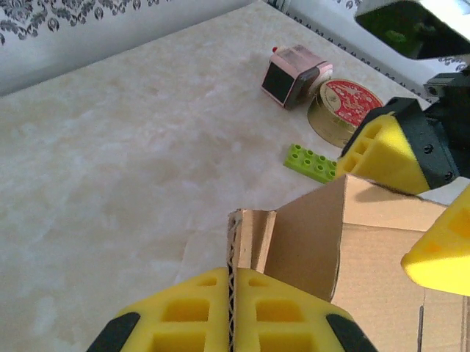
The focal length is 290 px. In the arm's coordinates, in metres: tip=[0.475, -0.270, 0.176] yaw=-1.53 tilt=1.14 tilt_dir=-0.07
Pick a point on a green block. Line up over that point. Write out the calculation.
Green block: pixel (302, 160)
Going straight down, the gripper lands at: (182, 351)
Gap right in the image ≈ 0.118 m
Gap up in the image ≈ 0.194 m
Image right, in the arm's axes = (cos(yaw), sin(yaw)) = (cos(-1.53), sin(-1.53)) = (0.041, -0.999)
Image up, in the arm's axes = (-sin(yaw), cos(yaw)) = (0.999, 0.041)
Move = gap right · image right + gap up · image up = 0.118 · (0.041, -0.999) + 0.194 · (0.999, 0.041) = (0.199, -0.110) m
Goal = tip + move = (0.475, -0.270) + (0.199, -0.110) = (0.674, -0.380) m
Length of the move = √(0.199² + (-0.110)²) = 0.227 m
Lined up to begin with (within 0.02 m)? 0.227 ≥ 0.02, so no
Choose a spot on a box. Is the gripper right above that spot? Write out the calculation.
Box: pixel (368, 227)
Going straight down, the gripper lands at: (182, 351)
Gap right in the image ≈ 0.061 m
Gap up in the image ≈ 0.030 m
Image right, in the arm's axes = (cos(yaw), sin(yaw)) = (cos(-1.53), sin(-1.53)) = (0.041, -0.999)
Image up, in the arm's axes = (-sin(yaw), cos(yaw)) = (0.999, 0.041)
Move = gap right · image right + gap up · image up = 0.061 · (0.041, -0.999) + 0.030 · (0.999, 0.041) = (0.032, -0.060) m
Goal = tip + move = (0.475, -0.270) + (0.032, -0.060) = (0.507, -0.330) m
Length of the move = √(0.032² + (-0.060)²) = 0.068 m
Lined up (within 0.02 m)? 0.068 ≥ 0.02, so no
